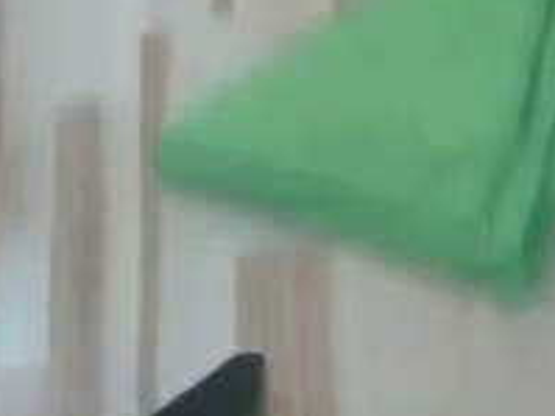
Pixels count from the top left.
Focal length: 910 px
Question: From this vantage point, how far off is the surface at (174, 107)? Give it in m.
Answer: 0.384 m

Question: quick q: the surface at (224, 269) farther from cam than the surface at (545, 269)?
Answer: yes

Question: Can you tell how far the surface at (350, 199) is from the camera? Give it in m.
Answer: 0.322 m

Question: Please tell me the depth of the surface at (216, 213) as seen from the camera. Give it in m.
Answer: 0.364 m

Question: Is the surface at (263, 168) less than 0.69 m out from the lens?
Answer: yes

